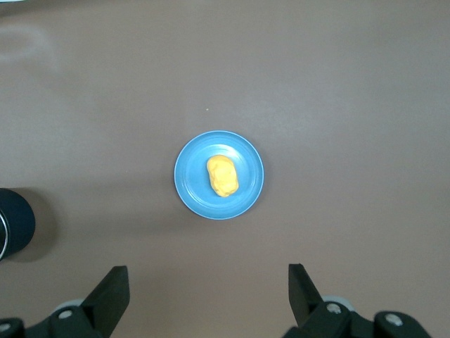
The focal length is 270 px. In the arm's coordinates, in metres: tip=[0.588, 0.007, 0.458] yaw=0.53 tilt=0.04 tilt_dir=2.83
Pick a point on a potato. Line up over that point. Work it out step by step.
Potato: pixel (222, 175)
Where the gripper would land: (225, 181)
Offset right in the picture ~ -0.006 m
Offset up in the picture ~ 0.013 m
Picture right, in the arm's axes = (cos(yaw), sin(yaw)) = (cos(0.53), sin(0.53)) = (0.863, 0.506)
Picture up, in the arm's axes = (-sin(yaw), cos(yaw)) = (-0.506, 0.863)
Move = offset right * picture right + offset up * picture up = -0.006 * (0.863, 0.506) + 0.013 * (-0.506, 0.863) = (-0.012, 0.008) m
Target = tip + move = (0.588, 0.007) + (-0.012, 0.008) = (0.576, 0.015) m
Distance to move = sqrt((-0.012)**2 + 0.008**2) = 0.014 m
Lined up before moving (within 0.02 m)? 0.014 < 0.02, so yes
